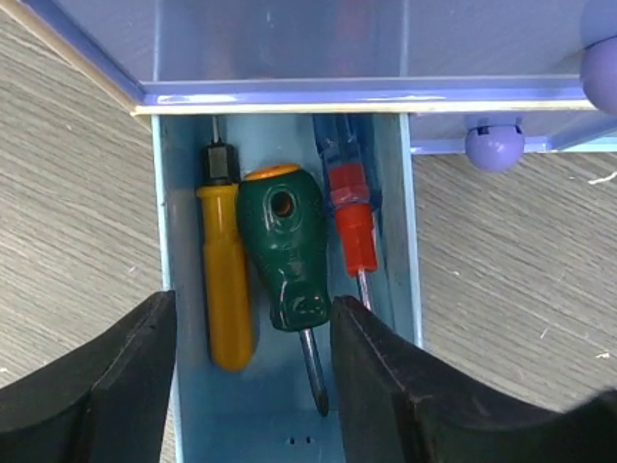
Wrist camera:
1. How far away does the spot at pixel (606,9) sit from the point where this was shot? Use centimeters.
9.9 cm
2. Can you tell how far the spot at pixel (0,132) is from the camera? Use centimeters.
22.9 cm
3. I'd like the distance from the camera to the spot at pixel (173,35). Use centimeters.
10.5 cm
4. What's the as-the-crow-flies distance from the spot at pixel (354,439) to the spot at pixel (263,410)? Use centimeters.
11.5 cm
